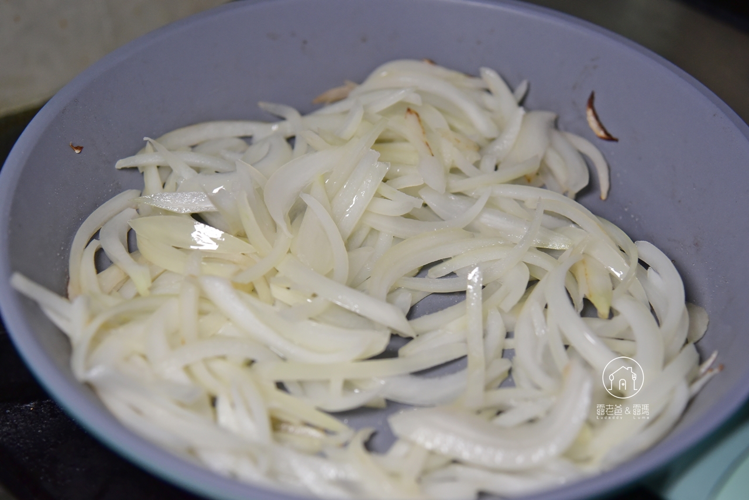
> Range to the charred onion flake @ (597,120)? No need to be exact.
It's about 34 cm away.
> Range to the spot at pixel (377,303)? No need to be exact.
It's about 29 cm away.
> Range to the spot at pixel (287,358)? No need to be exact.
It's about 28 cm away.
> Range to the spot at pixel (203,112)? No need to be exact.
It's about 35 cm away.
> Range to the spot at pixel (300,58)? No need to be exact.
It's about 35 cm away.
